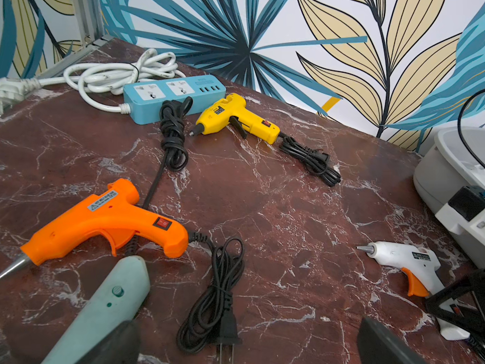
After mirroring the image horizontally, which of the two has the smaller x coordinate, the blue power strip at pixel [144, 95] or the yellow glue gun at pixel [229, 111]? the yellow glue gun
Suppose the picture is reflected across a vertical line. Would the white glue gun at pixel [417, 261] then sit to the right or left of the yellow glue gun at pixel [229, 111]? left
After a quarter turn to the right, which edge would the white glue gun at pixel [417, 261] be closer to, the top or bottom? bottom
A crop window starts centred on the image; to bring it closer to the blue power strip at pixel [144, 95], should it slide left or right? left
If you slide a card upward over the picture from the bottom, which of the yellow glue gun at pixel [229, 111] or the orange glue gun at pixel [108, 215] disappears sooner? the orange glue gun
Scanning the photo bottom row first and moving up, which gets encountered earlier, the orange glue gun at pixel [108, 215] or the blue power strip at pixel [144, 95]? the orange glue gun
